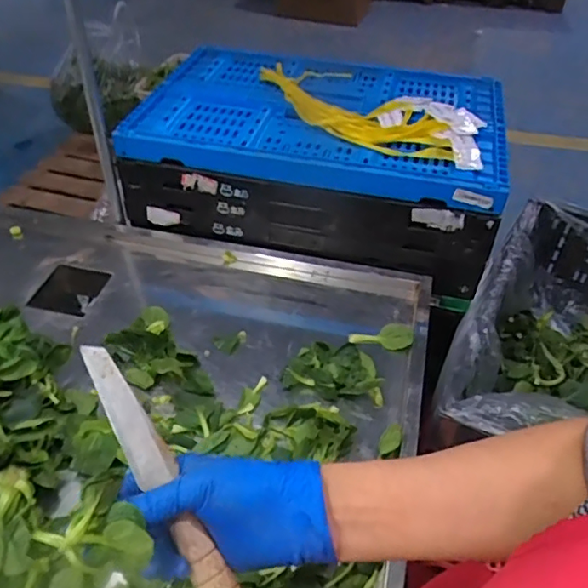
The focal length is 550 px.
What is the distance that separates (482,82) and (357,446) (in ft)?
2.092

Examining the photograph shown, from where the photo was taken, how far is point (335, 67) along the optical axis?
960 mm

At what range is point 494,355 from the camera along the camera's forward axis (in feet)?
2.660

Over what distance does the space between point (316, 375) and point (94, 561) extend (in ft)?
1.410

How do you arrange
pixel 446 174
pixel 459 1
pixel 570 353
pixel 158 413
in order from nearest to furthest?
pixel 158 413 → pixel 446 174 → pixel 570 353 → pixel 459 1

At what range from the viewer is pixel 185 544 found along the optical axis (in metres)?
0.362

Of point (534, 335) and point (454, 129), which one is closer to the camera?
point (454, 129)

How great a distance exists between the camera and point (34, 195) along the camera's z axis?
2033 mm

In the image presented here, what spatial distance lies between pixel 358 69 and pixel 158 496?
0.814 m

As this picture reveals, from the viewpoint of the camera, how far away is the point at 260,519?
34.6 centimetres

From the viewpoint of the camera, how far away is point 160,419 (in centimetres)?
66.8

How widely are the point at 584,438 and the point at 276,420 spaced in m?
0.381

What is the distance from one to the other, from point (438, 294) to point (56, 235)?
2.085 ft

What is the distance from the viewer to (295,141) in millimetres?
826

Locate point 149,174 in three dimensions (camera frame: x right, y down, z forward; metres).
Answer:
(-0.220, -0.183, 0.841)

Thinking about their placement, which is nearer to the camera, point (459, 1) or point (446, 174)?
point (446, 174)

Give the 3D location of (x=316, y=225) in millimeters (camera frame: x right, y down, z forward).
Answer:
(35, -103, 836)

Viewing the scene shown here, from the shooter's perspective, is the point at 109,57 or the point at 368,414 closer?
the point at 368,414

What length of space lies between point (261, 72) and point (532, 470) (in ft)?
2.691

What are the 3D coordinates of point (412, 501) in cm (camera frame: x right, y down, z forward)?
(7.8, 13.7, 36.5)

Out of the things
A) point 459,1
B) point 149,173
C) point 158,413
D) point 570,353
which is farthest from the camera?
point 459,1

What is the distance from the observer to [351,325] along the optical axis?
0.961 m

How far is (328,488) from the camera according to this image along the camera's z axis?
0.364 metres
